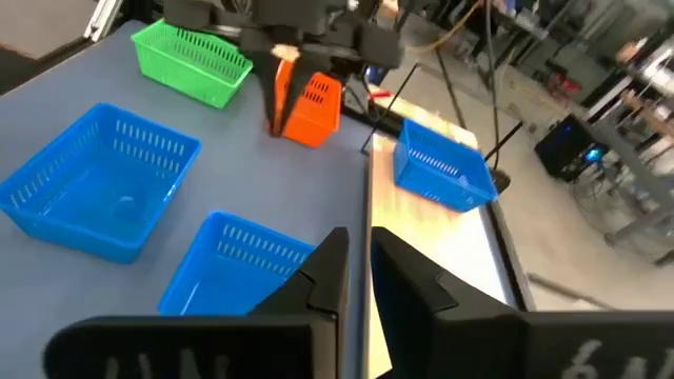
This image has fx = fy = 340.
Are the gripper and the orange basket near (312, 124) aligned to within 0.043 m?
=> no
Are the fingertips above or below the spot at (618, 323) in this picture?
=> above
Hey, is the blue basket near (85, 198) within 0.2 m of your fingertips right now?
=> no
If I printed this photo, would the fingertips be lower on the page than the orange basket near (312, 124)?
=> yes
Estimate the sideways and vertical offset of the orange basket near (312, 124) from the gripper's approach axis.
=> left 0.046 m, down 0.039 m
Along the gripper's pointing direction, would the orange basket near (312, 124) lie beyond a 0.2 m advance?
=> yes
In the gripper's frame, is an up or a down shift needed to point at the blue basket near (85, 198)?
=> down
